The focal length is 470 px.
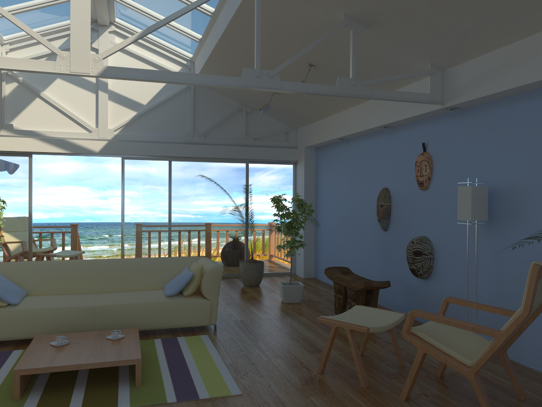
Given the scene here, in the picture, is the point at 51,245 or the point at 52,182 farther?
the point at 52,182

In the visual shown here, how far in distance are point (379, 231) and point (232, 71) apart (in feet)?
9.83

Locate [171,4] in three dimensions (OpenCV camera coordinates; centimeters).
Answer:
(-126, -253, 597)

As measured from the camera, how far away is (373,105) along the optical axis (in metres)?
5.70

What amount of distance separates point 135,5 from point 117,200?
319 inches

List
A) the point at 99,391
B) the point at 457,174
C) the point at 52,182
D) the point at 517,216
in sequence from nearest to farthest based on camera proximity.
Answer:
the point at 99,391, the point at 517,216, the point at 457,174, the point at 52,182

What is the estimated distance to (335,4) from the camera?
4040 mm

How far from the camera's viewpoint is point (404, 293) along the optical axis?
5.40 meters

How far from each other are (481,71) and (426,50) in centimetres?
53

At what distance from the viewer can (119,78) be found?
355 centimetres

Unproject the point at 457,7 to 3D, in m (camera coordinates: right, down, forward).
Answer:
(1.38, -1.46, 3.49)

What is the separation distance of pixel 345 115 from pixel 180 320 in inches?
140

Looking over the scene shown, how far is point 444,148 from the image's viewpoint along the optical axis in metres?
4.74

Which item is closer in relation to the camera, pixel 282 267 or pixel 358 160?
pixel 358 160

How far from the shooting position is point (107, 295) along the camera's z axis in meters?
4.67

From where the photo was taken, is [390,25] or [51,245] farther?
[51,245]

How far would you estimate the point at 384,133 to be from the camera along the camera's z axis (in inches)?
230

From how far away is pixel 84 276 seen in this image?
4.90m

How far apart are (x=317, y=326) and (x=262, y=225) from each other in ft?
11.2

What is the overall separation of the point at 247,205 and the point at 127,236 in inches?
77.0

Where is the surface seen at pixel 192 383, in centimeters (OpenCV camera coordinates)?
(-56, 128, 332)

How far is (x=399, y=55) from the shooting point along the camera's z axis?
14.7 ft

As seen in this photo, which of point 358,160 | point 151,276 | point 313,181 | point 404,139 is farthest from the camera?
point 313,181
